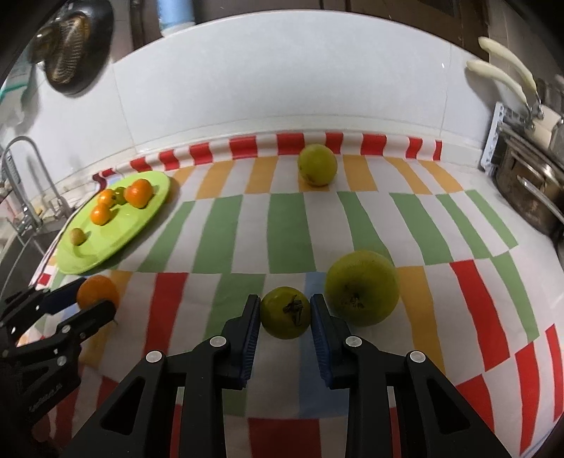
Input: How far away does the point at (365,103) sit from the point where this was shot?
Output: About 281 mm.
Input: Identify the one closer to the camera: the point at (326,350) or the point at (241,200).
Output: The point at (326,350).
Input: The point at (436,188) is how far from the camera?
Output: About 252 mm.
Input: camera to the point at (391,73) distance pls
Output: About 235 mm.
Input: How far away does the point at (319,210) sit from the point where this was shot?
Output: About 229 mm.
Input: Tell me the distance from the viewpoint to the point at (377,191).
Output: About 251 mm.
